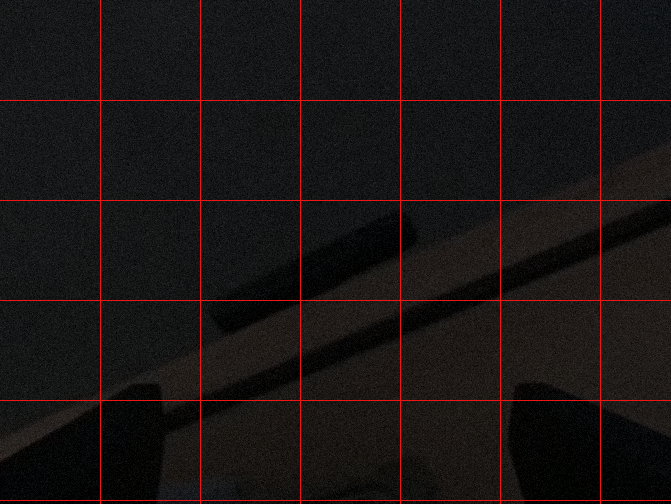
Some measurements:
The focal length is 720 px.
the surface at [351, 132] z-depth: 120 cm
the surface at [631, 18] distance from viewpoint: 116 cm
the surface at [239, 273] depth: 118 cm
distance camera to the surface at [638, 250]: 19 cm
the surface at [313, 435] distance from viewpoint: 19 cm
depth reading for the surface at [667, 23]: 115 cm
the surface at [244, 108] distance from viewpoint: 124 cm
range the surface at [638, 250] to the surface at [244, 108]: 111 cm
